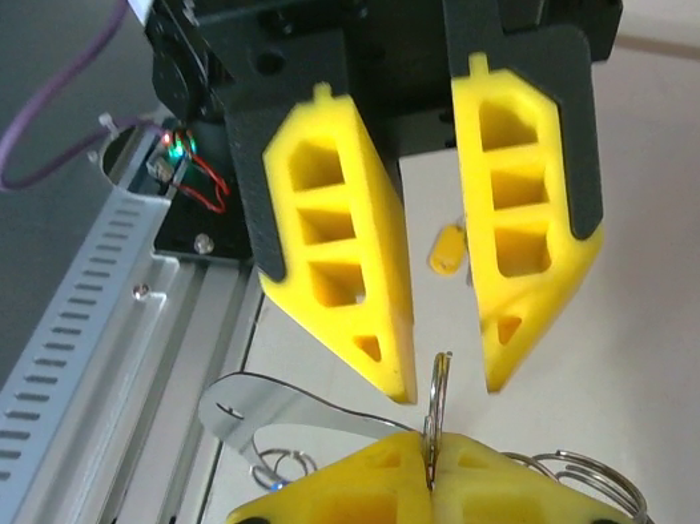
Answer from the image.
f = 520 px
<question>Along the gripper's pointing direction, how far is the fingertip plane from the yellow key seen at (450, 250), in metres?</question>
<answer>around 0.291 metres</answer>
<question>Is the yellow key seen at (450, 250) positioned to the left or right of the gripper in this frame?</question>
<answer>right</answer>
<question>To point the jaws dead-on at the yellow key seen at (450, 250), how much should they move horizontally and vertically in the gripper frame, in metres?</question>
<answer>0.016 metres to the right, 0.089 metres down</answer>
